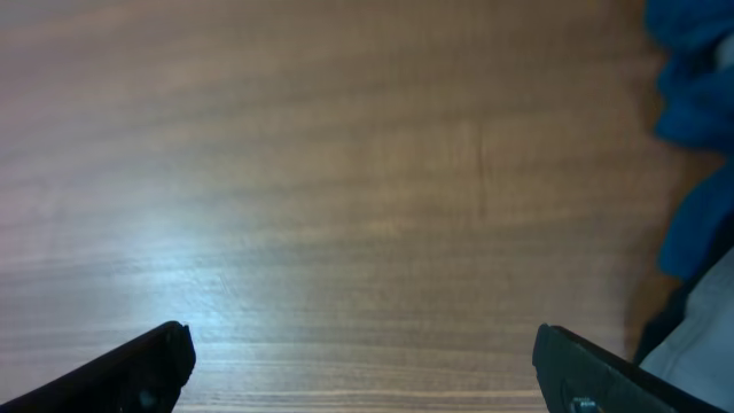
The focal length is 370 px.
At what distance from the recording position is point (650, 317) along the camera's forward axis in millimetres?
250

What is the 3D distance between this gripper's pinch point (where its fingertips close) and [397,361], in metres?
0.198

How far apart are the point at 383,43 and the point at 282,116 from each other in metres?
0.131

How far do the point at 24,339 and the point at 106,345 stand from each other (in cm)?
9.4

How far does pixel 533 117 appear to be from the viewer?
32.3 cm

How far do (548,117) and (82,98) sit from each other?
538 millimetres

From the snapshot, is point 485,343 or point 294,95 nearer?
point 485,343

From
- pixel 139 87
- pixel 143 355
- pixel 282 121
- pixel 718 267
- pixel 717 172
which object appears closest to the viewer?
pixel 143 355

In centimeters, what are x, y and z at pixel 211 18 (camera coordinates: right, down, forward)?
(-19.2, -23.5, 46.6)

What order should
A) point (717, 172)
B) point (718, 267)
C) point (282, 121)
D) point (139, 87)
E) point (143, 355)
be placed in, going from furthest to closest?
1. point (139, 87)
2. point (282, 121)
3. point (717, 172)
4. point (718, 267)
5. point (143, 355)

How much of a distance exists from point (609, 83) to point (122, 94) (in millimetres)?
525

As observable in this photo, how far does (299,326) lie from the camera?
0.299 m

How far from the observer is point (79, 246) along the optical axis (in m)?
0.378

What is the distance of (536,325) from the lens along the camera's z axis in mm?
263

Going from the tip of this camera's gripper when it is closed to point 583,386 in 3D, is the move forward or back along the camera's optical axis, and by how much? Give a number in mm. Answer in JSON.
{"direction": "back", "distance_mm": 18}

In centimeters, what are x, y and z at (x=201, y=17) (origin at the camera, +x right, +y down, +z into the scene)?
(-20.7, -24.0, 47.1)

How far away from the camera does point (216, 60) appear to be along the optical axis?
0.435 meters

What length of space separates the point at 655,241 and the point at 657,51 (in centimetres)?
17.6

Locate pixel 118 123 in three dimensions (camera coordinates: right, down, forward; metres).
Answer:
(-0.287, -0.096, 0.432)

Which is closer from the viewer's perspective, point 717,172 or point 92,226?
point 717,172

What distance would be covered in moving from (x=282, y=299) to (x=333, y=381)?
0.076 meters

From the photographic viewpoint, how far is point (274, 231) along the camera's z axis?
1.099 feet

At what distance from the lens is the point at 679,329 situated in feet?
0.738

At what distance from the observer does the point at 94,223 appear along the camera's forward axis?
0.384 m

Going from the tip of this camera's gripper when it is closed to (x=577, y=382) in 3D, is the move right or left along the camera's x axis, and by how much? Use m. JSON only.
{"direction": "right", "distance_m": 0.046}

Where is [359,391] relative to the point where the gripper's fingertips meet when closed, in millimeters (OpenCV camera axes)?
(-3, 102, 177)

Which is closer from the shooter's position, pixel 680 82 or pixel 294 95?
pixel 680 82
